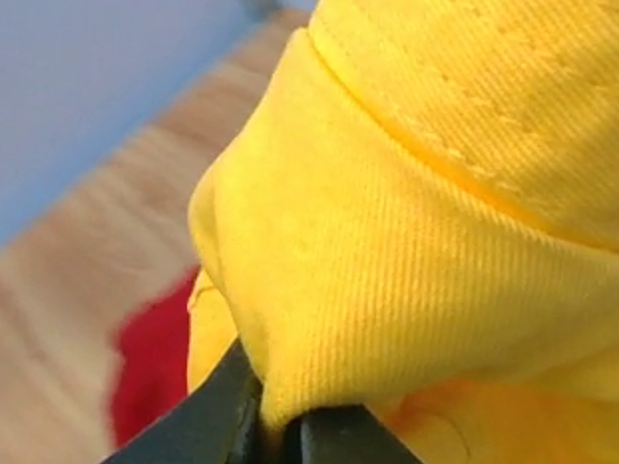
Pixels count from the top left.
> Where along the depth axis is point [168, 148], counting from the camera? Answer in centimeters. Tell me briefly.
In this image, the depth of point [168, 148] is roughly 90.2 cm.
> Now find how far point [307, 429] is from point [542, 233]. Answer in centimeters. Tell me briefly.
The actual distance between point [542, 233] and point [307, 429] is close to 3.5 cm.
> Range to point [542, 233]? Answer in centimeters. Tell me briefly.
Measured from the camera, point [542, 233] is 10.0 cm away.
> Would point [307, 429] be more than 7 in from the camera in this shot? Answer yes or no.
no
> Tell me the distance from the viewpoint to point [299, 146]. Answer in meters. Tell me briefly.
From the viewpoint of this photo, point [299, 146] is 0.114 m away.
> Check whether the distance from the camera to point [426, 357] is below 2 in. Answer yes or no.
no
